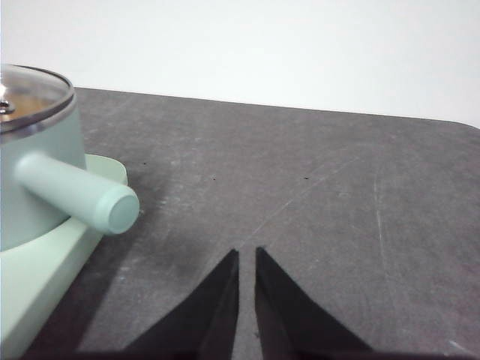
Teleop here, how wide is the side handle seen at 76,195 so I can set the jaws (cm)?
2.9

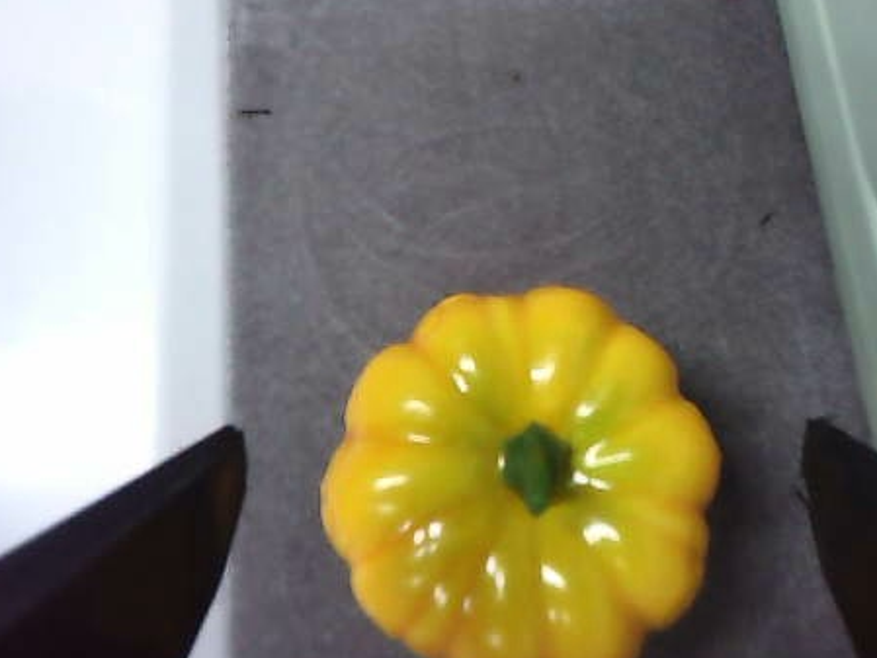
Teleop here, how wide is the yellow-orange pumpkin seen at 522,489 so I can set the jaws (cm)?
7.4

